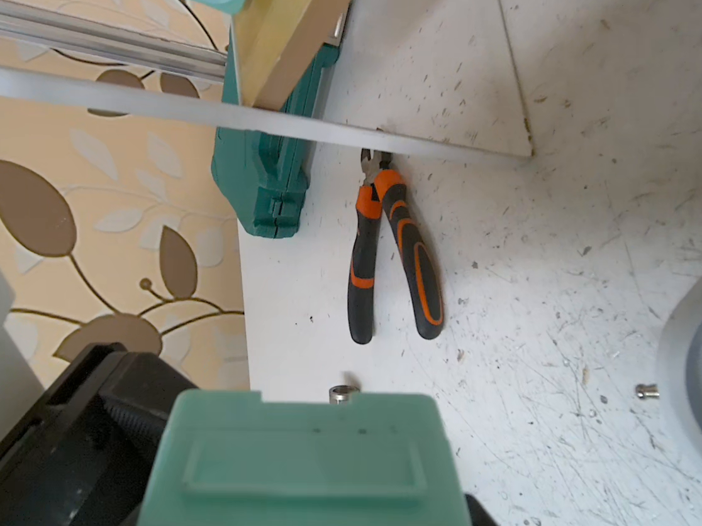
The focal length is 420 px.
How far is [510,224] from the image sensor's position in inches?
9.86

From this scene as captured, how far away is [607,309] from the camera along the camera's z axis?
209 mm

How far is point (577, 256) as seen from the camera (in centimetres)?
22.1

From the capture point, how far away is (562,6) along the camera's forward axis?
0.761ft

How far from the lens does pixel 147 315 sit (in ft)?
2.00

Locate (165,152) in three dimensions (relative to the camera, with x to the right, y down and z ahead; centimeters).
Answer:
(-31.3, -17.2, 68.2)

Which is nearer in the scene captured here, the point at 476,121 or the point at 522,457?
the point at 522,457

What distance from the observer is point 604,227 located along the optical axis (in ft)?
0.69

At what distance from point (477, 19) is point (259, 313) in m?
0.40

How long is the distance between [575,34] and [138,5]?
0.63 metres

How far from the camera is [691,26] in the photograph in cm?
18.9

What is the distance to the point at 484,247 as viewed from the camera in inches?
10.41

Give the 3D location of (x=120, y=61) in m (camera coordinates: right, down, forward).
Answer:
(-0.383, -0.309, 0.668)

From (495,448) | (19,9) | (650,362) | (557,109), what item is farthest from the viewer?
(19,9)

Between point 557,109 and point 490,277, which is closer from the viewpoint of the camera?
point 557,109

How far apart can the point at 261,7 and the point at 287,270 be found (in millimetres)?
359

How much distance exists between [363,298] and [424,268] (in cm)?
7.1

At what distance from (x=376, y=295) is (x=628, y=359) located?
17.7cm

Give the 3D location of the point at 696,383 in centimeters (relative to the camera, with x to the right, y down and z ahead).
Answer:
(10.5, 3.6, 14.4)

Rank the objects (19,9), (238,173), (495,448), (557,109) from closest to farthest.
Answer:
(557,109) → (495,448) → (238,173) → (19,9)

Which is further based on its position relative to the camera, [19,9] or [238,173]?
[19,9]

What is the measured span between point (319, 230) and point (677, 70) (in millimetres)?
288

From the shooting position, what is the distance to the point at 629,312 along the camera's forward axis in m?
0.20
